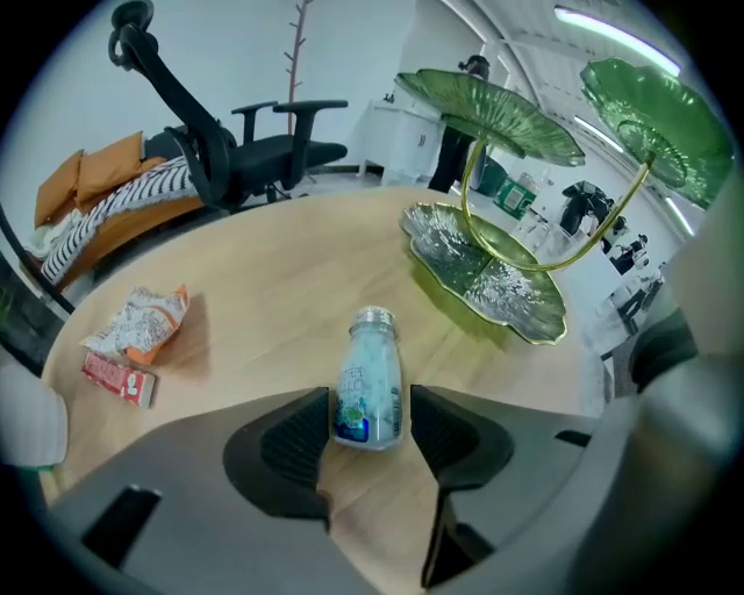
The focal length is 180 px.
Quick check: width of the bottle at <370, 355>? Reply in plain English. The physical width of the bottle at <370, 355> comes out to 3.7 cm.
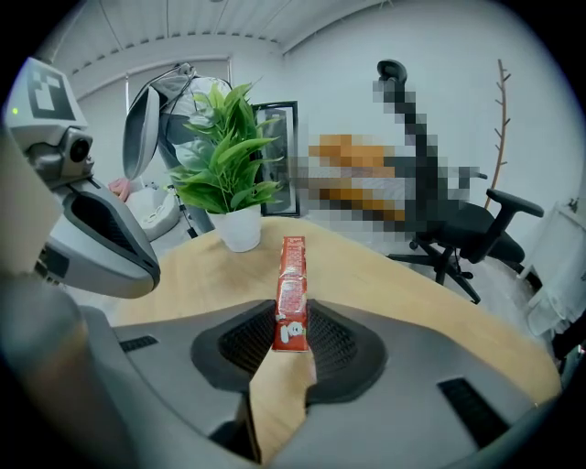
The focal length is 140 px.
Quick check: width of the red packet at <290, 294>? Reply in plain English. The physical width of the red packet at <290, 294> comes out to 2.5 cm.
